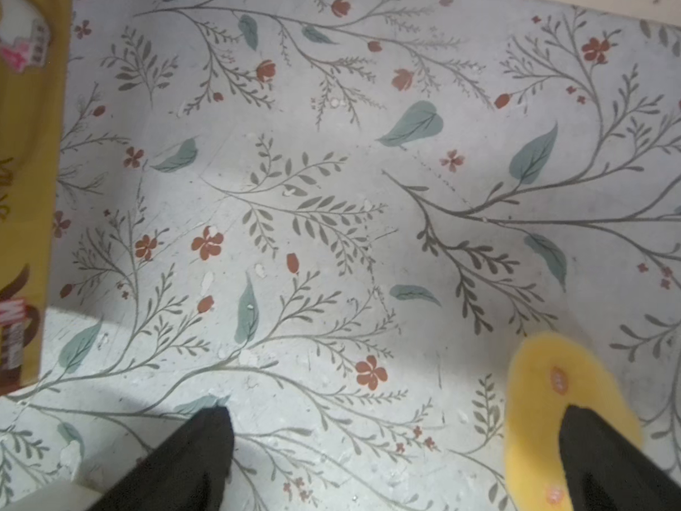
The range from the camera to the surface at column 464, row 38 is 0.182 meters.
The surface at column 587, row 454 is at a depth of 0.087 meters.
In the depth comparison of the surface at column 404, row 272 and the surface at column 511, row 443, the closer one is the surface at column 511, row 443.
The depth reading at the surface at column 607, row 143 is 0.158 meters.
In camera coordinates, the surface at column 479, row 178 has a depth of 0.174 meters.
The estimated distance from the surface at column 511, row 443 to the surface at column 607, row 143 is 0.132 meters.
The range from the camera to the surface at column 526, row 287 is 0.164 meters.
